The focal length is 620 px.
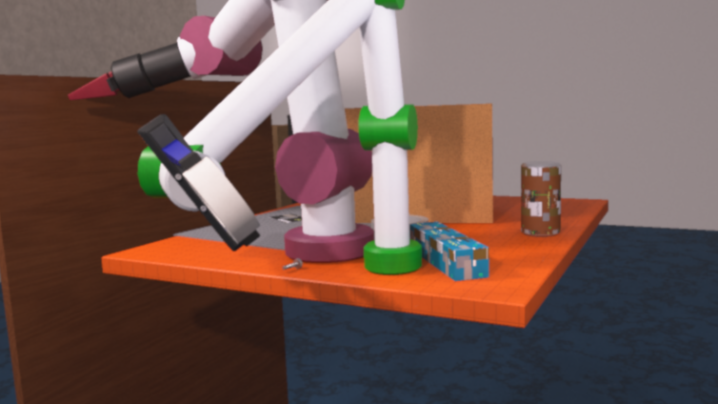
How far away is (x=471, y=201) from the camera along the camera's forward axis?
1.14m

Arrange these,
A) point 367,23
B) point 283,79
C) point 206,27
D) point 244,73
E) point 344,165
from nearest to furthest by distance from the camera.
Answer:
1. point 283,79
2. point 367,23
3. point 344,165
4. point 206,27
5. point 244,73

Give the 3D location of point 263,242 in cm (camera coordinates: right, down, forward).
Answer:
(-16.3, 6.9, 105.7)

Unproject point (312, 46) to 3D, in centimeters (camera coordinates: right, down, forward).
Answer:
(-5.3, -18.1, 71.6)

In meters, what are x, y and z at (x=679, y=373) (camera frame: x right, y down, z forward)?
(1.267, 0.676, 2.393)

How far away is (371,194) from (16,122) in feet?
2.13

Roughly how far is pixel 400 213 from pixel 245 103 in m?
0.26

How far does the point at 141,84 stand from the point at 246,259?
0.44 meters

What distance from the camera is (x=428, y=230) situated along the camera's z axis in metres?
0.91

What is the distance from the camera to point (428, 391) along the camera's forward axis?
2351mm

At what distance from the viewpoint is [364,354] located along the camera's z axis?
8.933 ft

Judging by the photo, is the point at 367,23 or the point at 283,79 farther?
the point at 367,23

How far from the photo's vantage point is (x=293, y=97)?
908mm

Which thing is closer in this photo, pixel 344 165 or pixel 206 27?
pixel 344 165

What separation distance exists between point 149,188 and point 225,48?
49.2 centimetres

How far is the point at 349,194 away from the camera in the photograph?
3.046 ft

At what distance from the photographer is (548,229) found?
3.310 feet

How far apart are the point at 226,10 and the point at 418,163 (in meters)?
0.43

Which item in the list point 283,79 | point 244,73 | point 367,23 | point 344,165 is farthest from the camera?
point 244,73

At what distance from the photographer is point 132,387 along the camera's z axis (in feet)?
4.53

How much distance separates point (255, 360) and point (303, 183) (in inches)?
39.61

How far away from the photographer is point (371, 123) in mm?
808

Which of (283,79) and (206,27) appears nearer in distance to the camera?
(283,79)
